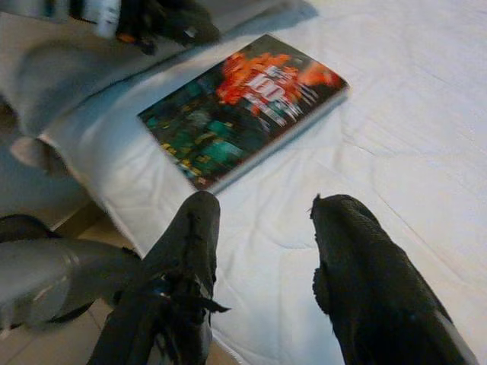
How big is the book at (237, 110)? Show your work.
Physical span ≈ 20.1 cm
Edges: (170, 158), (311, 58)
Span in pixels = sqrt((311 - 170)^2 + (158 - 58)^2) = 173 px
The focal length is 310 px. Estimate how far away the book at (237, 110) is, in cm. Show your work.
Depth = focal length * physical span / span in pixels = 310 * 20.1 / 173 = 36.0 cm
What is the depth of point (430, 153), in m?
0.292
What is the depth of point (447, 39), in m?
0.365
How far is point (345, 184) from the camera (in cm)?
29.1
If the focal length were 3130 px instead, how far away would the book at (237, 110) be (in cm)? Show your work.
Depth = focal length * physical span / span in pixels = 3130 * 20.1 / 173 = 363.7 cm
